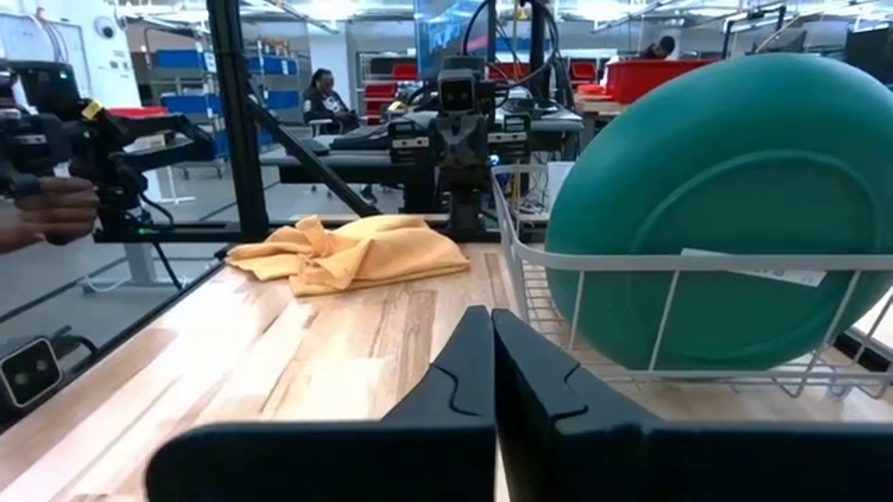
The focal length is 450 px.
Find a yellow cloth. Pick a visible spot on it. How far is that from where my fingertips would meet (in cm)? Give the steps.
Where the fingertips would meet: pixel (499, 329), depth: about 10.9 cm
Yellow cloth: pixel (383, 250), depth: about 60.5 cm
Ahead = object depth - fingertip depth = 60.5 - 10.9 = 49.6 cm
Right of the fingertips: about -10.8 cm
Down from the fingertips: about -2.1 cm
Distance = sqrt(ahead^2 + right^2 + down^2) = sqrt(49.6^2 + (-10.8)^2 + (-2.1)^2) = 50.8 cm
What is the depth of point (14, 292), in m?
2.040
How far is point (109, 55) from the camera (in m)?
3.150
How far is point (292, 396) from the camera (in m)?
0.385
